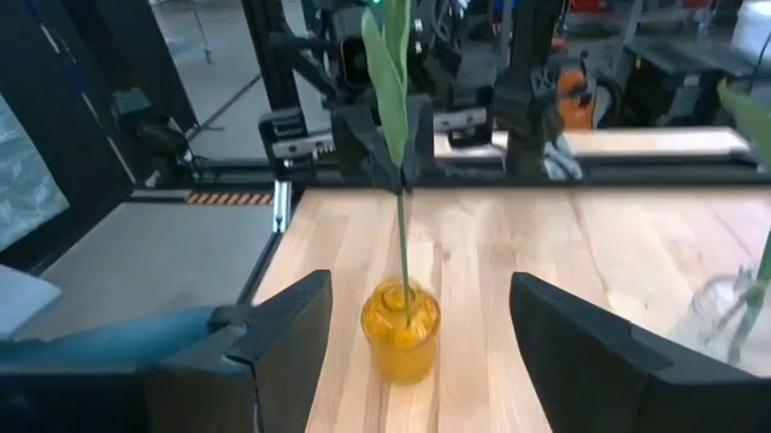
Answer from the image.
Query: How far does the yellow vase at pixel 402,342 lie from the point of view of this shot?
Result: Close to 33.3 cm.
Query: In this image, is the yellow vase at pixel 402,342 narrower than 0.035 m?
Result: No
